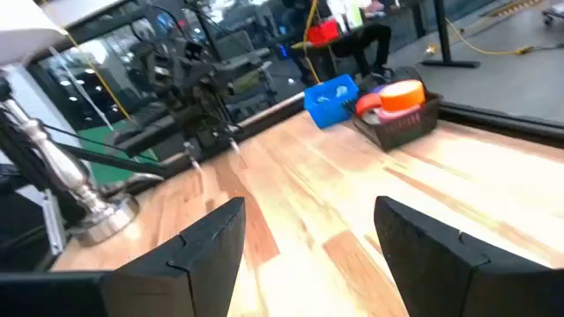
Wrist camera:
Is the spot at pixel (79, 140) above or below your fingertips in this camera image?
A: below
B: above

B

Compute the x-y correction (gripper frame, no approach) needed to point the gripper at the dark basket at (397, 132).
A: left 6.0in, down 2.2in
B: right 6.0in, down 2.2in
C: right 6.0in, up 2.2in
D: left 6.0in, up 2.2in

B

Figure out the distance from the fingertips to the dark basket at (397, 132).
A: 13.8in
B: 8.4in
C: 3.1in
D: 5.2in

A

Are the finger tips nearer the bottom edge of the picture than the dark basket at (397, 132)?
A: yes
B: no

A

